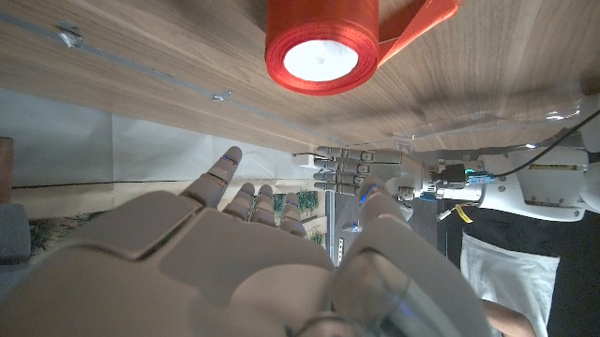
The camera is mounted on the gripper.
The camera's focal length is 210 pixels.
Camera-to-surface at (402, 194) range?
36.0 centimetres.
In this photo, does the surface at (499, 183) lie less than 20 centimetres from the point the shot was taken from? Yes or no?
No.
Does the surface at (397, 12) or the surface at (325, 93) sit farther from the camera?
The surface at (325, 93).
Looking at this photo, what's the depth of the surface at (85, 65)?
26.4 centimetres.
how far away is the surface at (172, 26) from the camera in this shot
19.3 centimetres.
